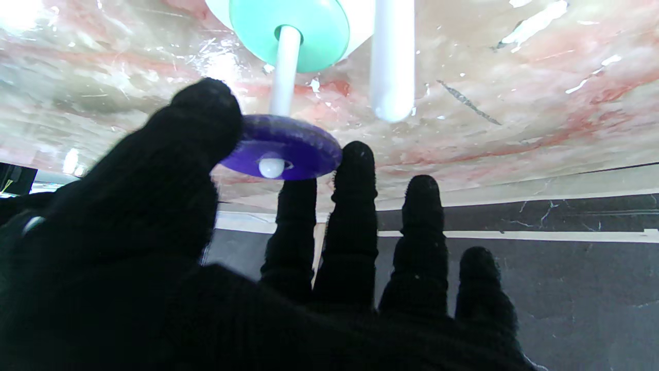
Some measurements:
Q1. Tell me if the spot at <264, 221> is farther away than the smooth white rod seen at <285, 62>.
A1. yes

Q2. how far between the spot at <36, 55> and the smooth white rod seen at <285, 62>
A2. roughly 0.230 m

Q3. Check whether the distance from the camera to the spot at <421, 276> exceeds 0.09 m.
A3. yes

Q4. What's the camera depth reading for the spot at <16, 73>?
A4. 0.240 m or so.

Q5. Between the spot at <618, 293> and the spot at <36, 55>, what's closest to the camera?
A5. Looks like the spot at <36, 55>.

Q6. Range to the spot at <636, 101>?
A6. I'd say 0.231 m.

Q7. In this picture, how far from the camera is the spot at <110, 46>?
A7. It's roughly 0.199 m from the lens.

